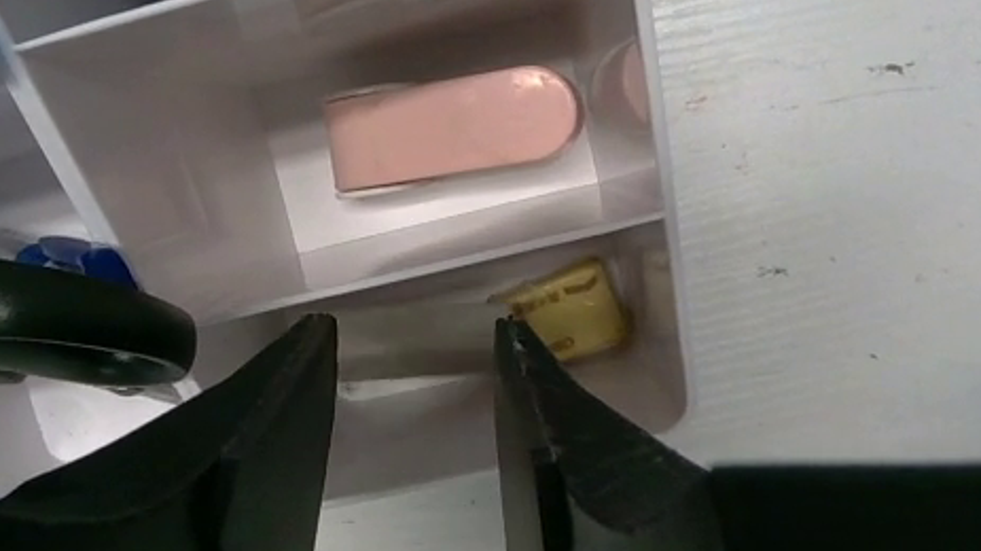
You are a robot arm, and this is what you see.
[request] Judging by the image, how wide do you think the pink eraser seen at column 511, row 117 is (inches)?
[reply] About 0.8 in, judging by the image.
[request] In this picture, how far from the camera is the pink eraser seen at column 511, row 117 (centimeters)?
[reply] It's about 19.1 cm away.
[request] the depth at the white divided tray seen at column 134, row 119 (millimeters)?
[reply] Maybe 158 mm.
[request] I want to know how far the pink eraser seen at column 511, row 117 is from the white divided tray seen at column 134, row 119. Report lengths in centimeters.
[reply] Approximately 8.2 cm.
